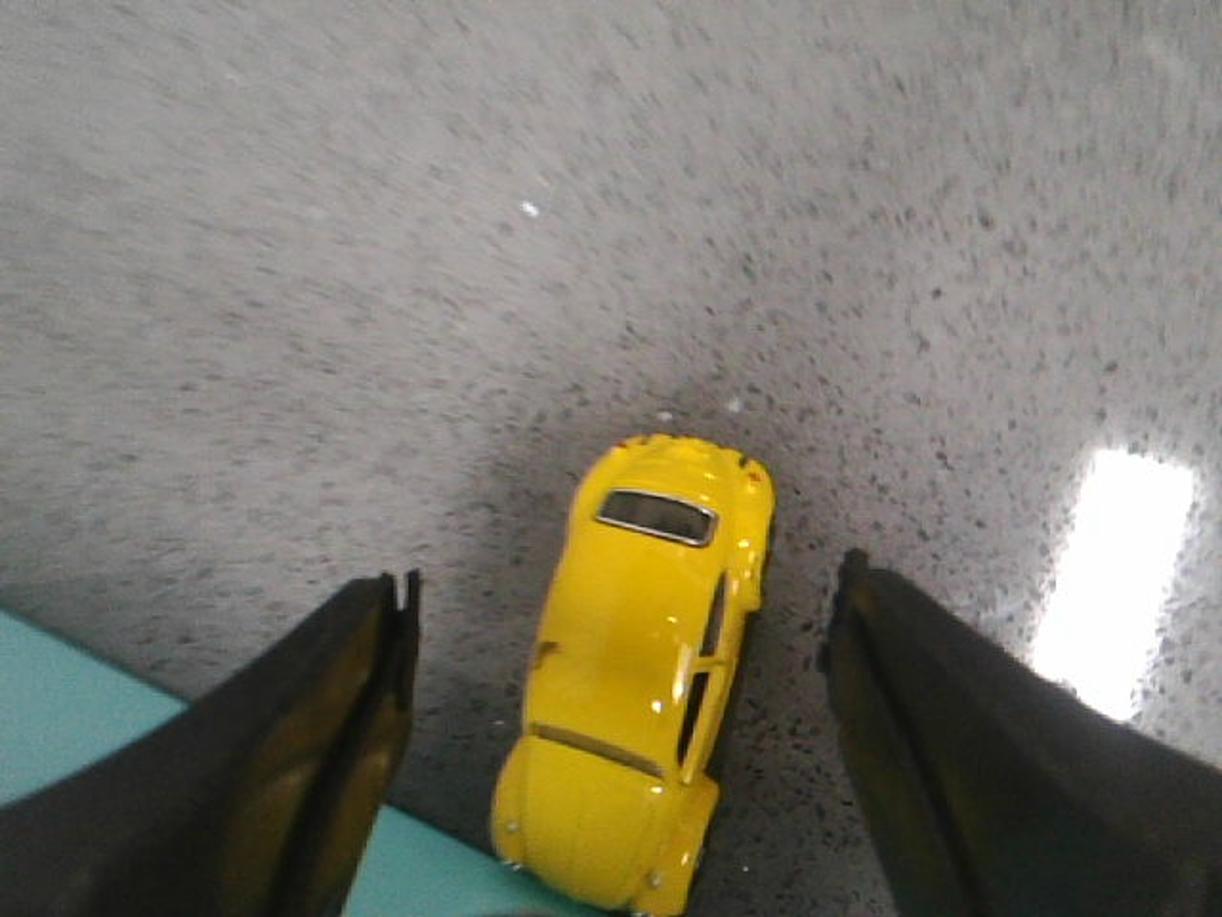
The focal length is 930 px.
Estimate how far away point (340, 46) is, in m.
0.297
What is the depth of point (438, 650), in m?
0.247
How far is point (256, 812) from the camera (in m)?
0.077
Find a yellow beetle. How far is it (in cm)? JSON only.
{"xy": [604, 801], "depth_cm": 18.0}
